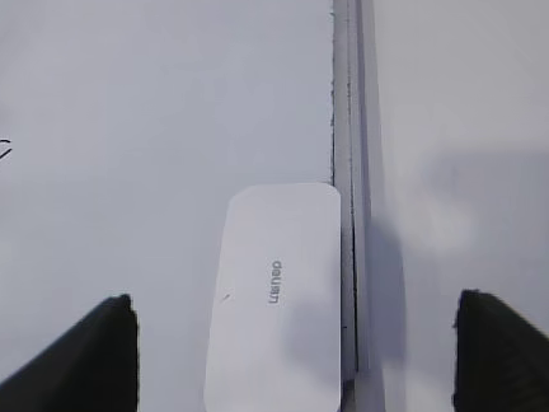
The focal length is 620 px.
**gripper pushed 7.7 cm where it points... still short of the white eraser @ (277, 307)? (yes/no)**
yes

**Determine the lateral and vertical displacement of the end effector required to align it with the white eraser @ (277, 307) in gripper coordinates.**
left: 0.5 cm, down: 9.1 cm

